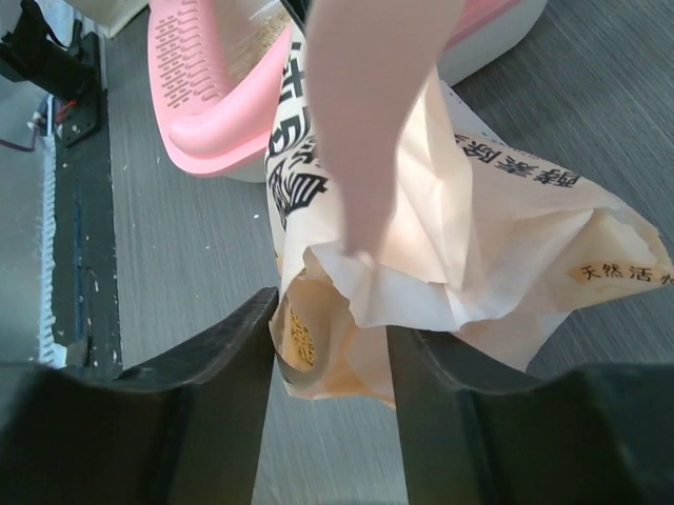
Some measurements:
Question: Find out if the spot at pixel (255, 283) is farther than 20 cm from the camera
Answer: Yes

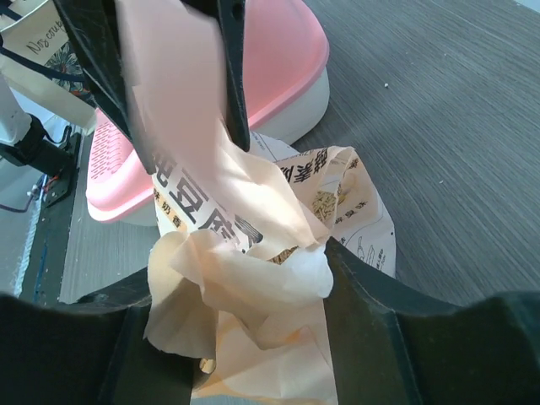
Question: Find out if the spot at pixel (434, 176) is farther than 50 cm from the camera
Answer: No

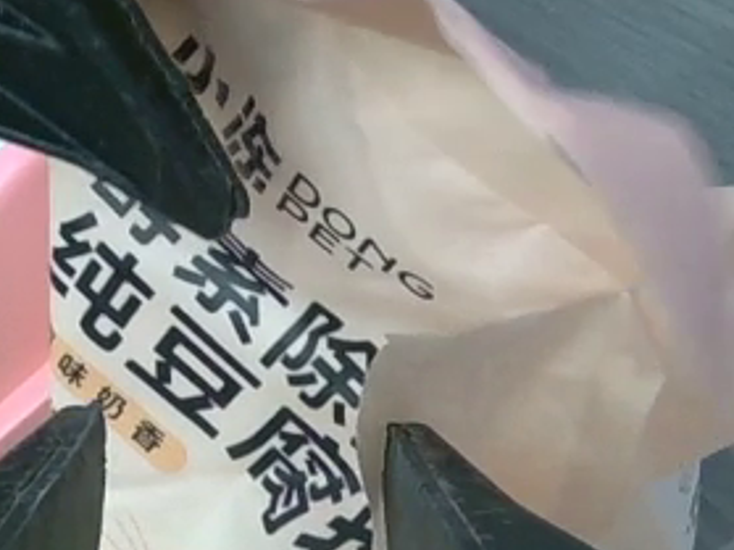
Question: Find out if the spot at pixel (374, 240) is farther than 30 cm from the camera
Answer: No

